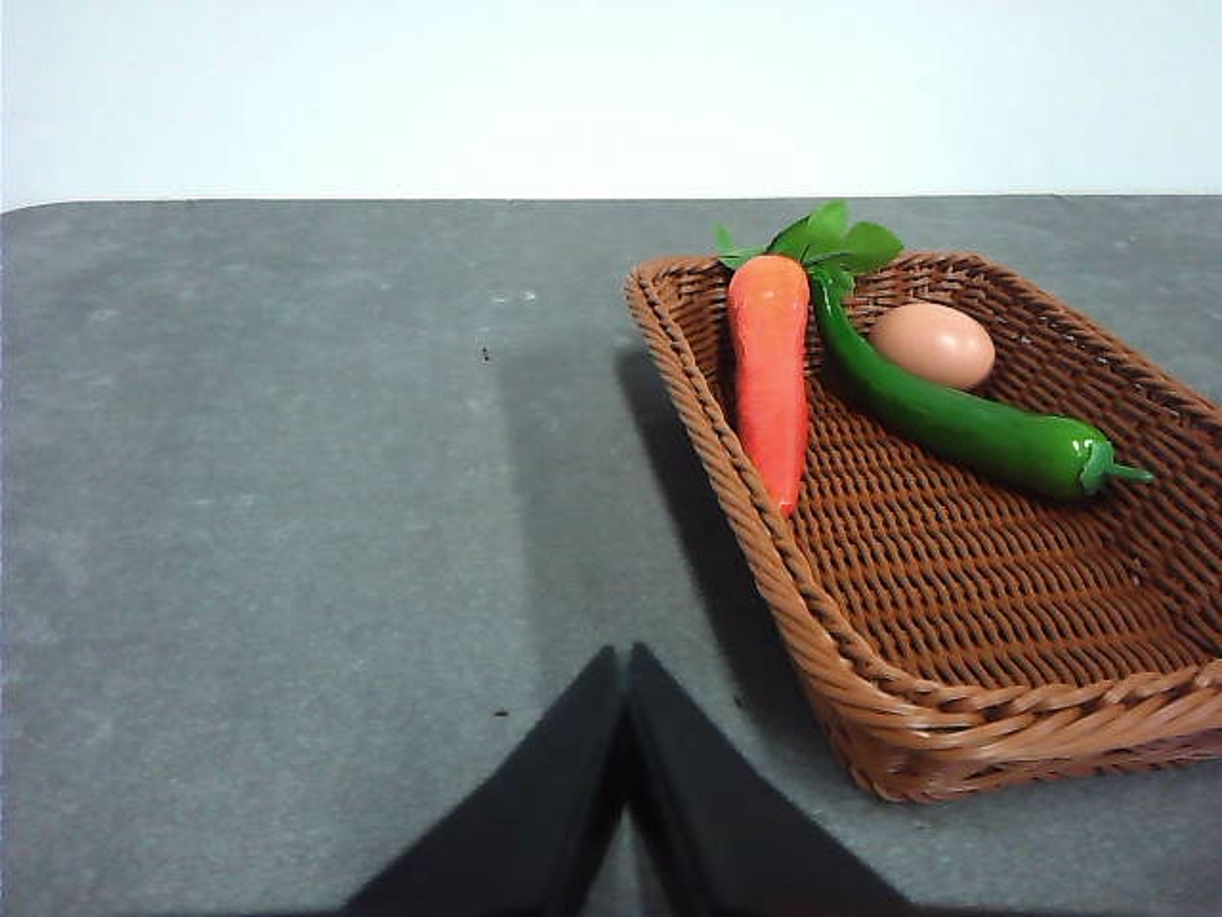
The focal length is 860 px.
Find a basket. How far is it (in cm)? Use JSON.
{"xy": [986, 635], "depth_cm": 29.2}
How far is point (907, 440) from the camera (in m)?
0.39
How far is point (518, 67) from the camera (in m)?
0.68
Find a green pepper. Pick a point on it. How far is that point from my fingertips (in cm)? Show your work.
Where the fingertips would meet: at (632, 667), depth: about 12.3 cm
Green pepper: at (1054, 457), depth: about 33.4 cm
Ahead = object depth - fingertip depth = 33.4 - 12.3 = 21.1 cm
Right of the fingertips: about 16.4 cm
Down from the fingertips: about -3.0 cm
Total distance = sqrt(ahead^2 + right^2 + down^2) = sqrt(21.1^2 + 16.4^2 + (-3.0)^2) = 26.9 cm
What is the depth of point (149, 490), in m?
0.37
